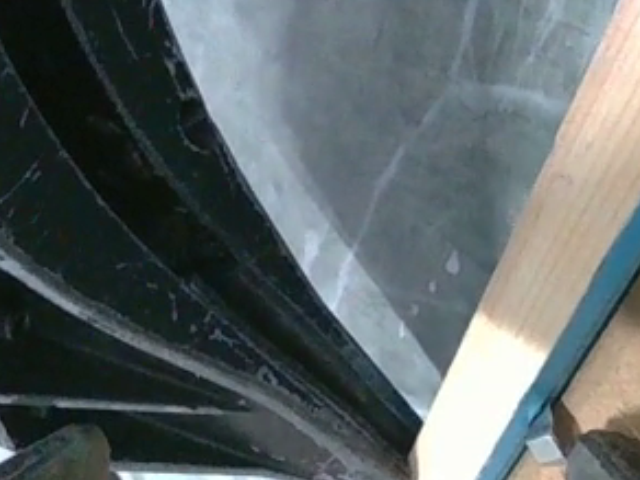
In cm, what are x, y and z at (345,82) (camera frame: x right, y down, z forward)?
(0.5, -3.1, 19.5)

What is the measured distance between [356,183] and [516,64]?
60mm

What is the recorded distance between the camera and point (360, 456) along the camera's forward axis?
0.575 feet

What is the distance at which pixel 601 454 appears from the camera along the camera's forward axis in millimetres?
124

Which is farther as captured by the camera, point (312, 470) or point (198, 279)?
point (312, 470)

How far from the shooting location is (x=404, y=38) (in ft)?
0.570

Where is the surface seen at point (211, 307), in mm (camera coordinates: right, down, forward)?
(-18, 12, 160)

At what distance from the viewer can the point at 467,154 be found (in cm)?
16.8

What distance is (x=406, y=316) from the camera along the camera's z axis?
8.04 inches

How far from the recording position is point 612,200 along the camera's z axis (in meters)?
0.115

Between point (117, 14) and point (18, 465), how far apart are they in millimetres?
69

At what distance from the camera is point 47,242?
14.0 cm

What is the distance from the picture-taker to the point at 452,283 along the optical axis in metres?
0.185

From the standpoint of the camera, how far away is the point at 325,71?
0.658 ft

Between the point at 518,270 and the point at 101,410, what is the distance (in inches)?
3.72

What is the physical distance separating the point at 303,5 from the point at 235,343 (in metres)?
0.076

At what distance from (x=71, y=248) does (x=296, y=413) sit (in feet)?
0.167

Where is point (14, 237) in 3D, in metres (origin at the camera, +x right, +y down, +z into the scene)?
(-0.043, 0.000, 0.136)

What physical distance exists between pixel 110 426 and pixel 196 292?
48 millimetres
